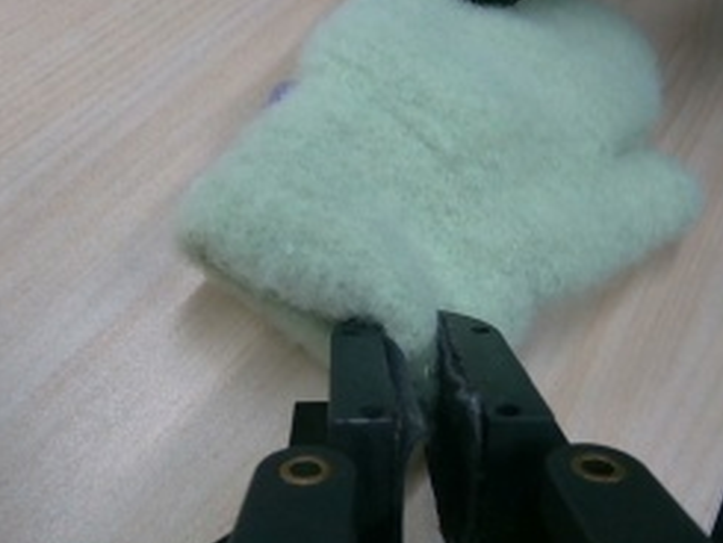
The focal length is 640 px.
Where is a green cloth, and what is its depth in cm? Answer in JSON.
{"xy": [450, 181], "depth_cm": 10.4}
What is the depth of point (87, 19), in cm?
13.8
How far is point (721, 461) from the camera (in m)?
0.123
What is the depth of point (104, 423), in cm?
10.3
